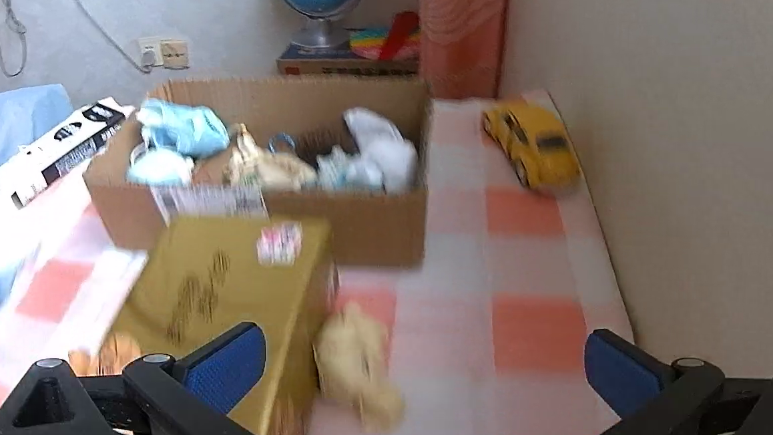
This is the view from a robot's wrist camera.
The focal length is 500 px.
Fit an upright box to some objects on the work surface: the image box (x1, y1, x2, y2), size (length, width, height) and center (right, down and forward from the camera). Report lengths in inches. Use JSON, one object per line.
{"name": "beige figurine", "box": [314, 303, 405, 432], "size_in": [2.2, 1.4, 1.2], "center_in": [-0.6, 3.0, 9.3]}

